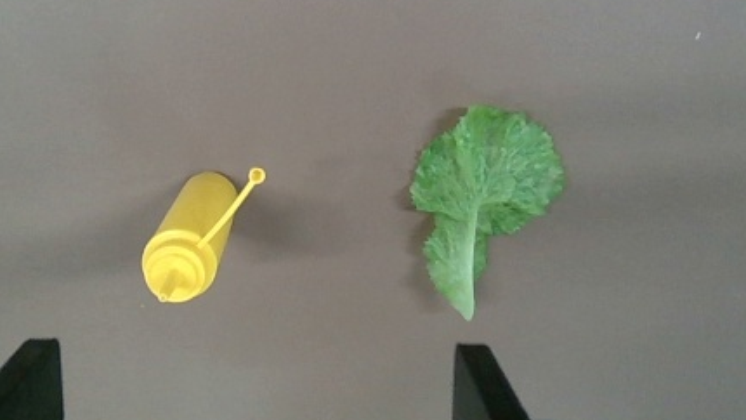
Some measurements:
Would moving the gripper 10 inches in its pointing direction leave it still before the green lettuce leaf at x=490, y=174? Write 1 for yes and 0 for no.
1
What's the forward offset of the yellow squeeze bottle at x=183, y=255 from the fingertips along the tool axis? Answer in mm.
The yellow squeeze bottle at x=183, y=255 is 246 millimeters ahead.
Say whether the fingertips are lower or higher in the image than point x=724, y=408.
The fingertips are higher in the image.
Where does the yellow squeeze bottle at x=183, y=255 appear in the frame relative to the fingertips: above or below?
In the frame, the yellow squeeze bottle at x=183, y=255 is above the fingertips.
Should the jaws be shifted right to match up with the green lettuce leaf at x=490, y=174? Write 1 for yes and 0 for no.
1
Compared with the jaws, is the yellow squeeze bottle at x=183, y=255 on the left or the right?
For the yellow squeeze bottle at x=183, y=255, it's left.
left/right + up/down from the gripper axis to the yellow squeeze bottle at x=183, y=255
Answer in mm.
Move 64 millimeters left and 55 millimeters down.
